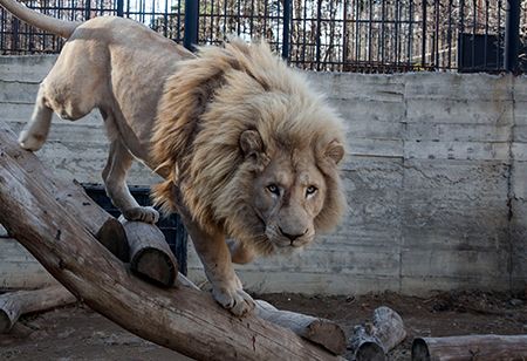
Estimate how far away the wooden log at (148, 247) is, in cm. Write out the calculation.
Endpoints: (120, 216), (173, 285)
Actual size ≈ 38.3 cm
Size in the image = √((173 - 120)² + (285 - 216)²) = 87 px
Focal length ≈ 870 px
Depth = focal length × actual size / size in the image = 870 × 38.3 / 87 = 383.0 cm
